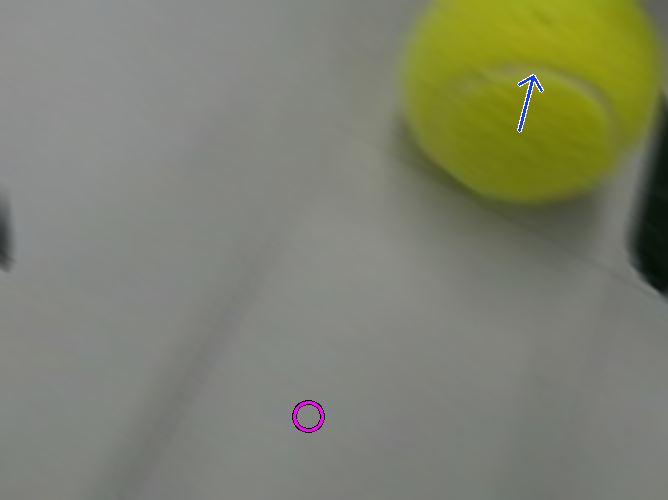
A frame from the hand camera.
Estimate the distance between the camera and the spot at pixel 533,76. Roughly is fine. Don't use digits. eighteen centimetres
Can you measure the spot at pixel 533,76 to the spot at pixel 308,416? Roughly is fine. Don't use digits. ten centimetres
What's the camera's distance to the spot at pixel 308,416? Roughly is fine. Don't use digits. nineteen centimetres
